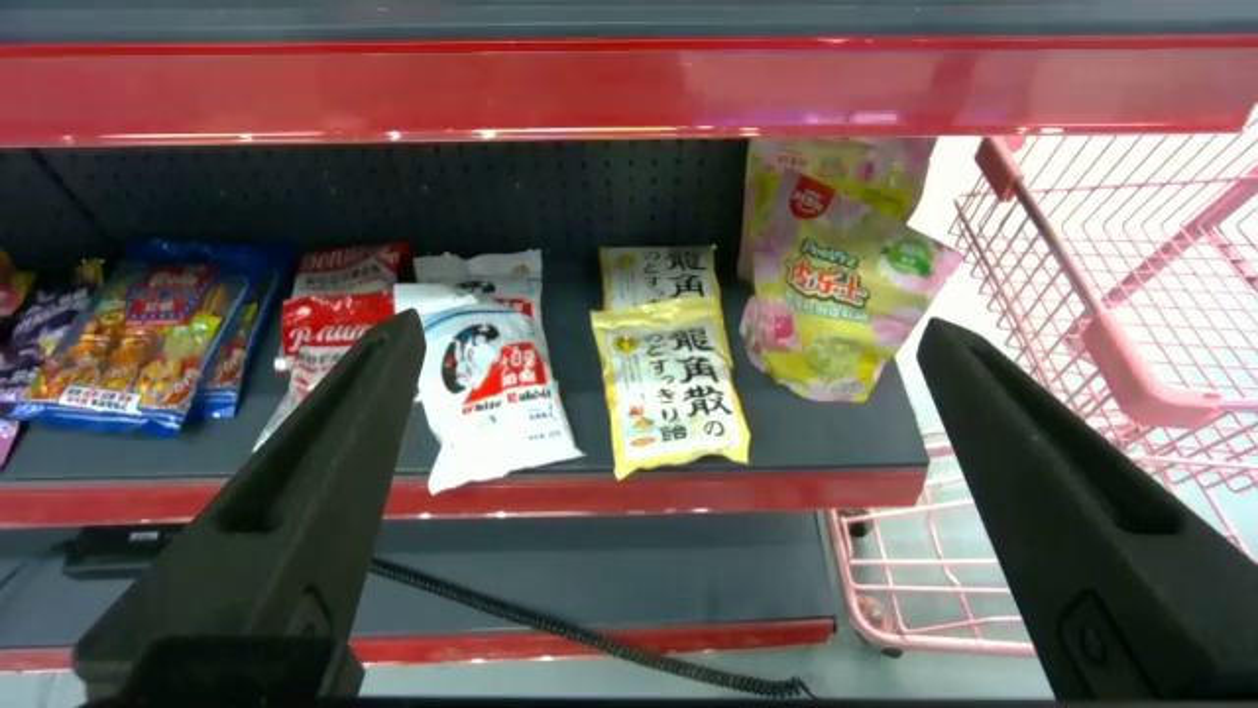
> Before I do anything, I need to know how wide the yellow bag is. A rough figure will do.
approx. 12 cm
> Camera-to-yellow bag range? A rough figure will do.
approx. 62 cm
